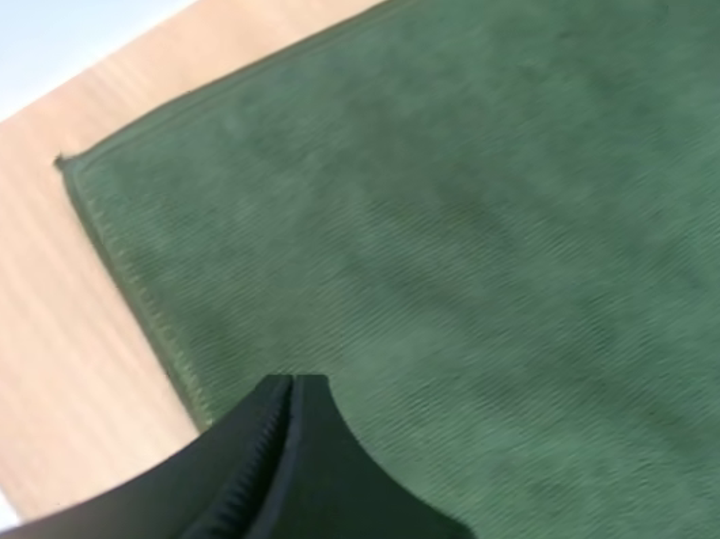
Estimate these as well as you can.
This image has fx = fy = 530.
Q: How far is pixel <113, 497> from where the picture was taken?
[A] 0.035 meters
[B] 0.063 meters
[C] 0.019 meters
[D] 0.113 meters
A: B
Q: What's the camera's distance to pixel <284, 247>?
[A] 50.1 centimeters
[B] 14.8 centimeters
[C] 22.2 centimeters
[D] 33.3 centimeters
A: C
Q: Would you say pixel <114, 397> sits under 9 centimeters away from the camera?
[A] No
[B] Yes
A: A
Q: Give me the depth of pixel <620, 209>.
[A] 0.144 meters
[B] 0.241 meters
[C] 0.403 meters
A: B
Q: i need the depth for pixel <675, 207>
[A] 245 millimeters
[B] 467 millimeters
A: A
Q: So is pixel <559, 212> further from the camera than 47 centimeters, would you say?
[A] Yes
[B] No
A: B
